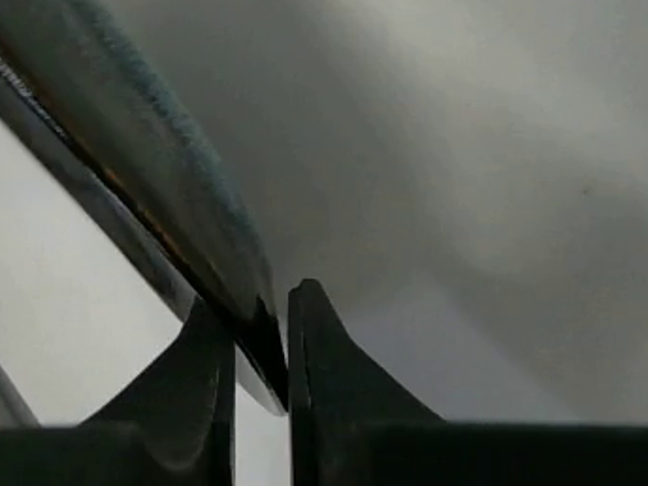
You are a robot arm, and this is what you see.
Prompt: Depth estimate for the point at (432, 255), please. Use centimeters.
Response: 17.0 cm

Prompt: Quick one: depth of the point at (530, 347)? Use centimeters.
Response: 15.9 cm

Prompt: What's the distance to the point at (494, 64) from the camera position? Use centimeters.
Response: 15.5 cm

Prompt: Need depth of the point at (528, 72) from the camera. Use centimeters.
Response: 15.0 cm

Prompt: depth from camera for the point at (539, 328)
Use centimeters.
Response: 15.7 cm

Prompt: Along the viewing direction, how far away is the point at (624, 211)? Use centimeters.
Response: 14.3 cm

Prompt: Would you say the point at (577, 341) lies more than 40 cm from where the camera is?
Response: no

Prompt: How far are the point at (494, 64) and the point at (432, 255) from each other? Use centimeters.
Response: 4.4 cm

